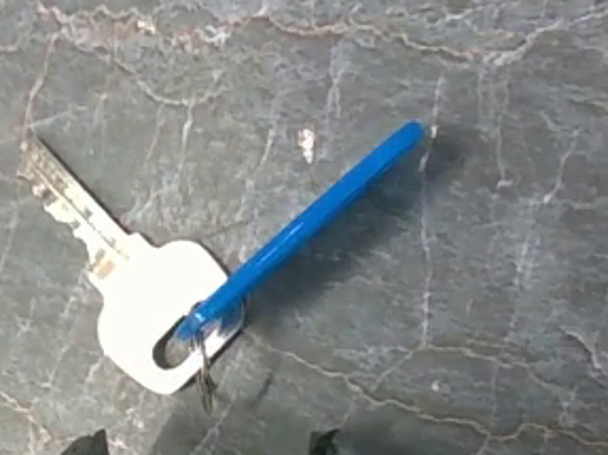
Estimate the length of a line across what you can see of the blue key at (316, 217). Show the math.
True size ≈ 5.3 cm
Edges: (183, 340), (420, 122)
Apparent size = √((420 − 183)² + (340 − 122)²) = 322 px
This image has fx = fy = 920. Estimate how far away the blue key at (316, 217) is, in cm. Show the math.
Distance from the camera = focal length × true size ÷ apparent size = 920 × 5.3 ÷ 322 = 15.1 cm
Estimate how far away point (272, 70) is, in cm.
15.2
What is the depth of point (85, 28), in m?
0.16
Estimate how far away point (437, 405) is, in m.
0.15
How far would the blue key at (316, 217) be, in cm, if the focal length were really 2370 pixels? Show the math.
Distance from the camera = focal length × true size ÷ apparent size = 2370 × 5.3 ÷ 322 = 39.0 cm
